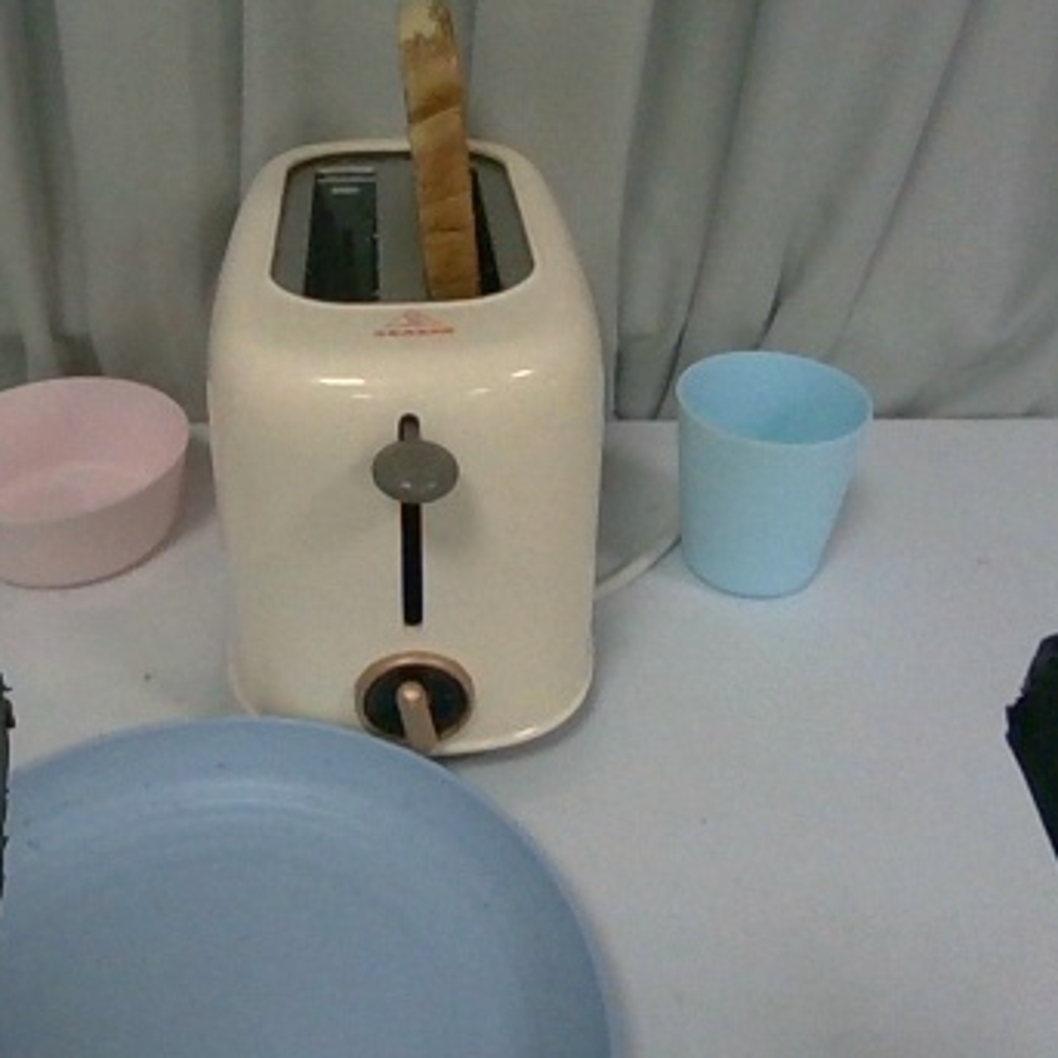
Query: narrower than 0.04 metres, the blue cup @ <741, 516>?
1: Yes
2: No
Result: 2
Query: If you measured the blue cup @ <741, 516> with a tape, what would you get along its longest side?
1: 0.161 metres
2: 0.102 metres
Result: 2
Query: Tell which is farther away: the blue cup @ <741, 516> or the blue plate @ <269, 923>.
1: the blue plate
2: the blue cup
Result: 2
